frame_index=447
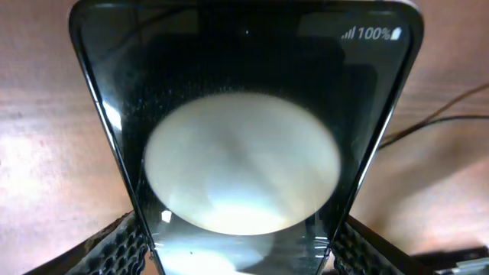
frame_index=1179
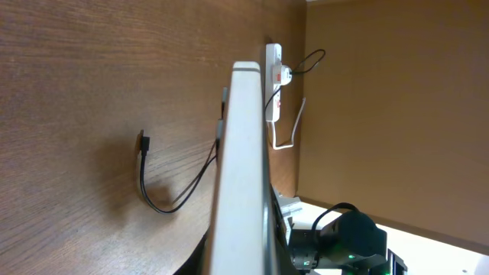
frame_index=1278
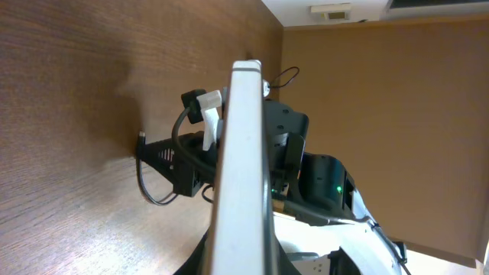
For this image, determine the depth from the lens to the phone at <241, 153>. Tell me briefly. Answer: Somewhere near 8 centimetres.
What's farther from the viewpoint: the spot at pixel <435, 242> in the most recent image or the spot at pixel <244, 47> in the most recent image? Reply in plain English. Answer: Probably the spot at pixel <435, 242> in the most recent image.
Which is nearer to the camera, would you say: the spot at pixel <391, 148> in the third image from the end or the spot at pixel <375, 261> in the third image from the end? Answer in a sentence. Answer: It's the spot at pixel <375, 261> in the third image from the end.
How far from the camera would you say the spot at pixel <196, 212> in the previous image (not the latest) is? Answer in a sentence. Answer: The depth is 45 centimetres.
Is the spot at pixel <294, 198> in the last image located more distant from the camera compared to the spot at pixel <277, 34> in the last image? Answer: no
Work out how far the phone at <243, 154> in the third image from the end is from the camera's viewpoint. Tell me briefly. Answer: Estimated at 7 centimetres.
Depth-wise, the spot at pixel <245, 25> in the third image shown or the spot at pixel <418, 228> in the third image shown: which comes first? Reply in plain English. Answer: The spot at pixel <245, 25> in the third image shown, I think.
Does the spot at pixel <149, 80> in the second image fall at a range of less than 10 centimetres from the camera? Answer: no
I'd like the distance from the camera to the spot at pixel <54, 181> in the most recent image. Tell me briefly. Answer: Estimated at 25 centimetres.
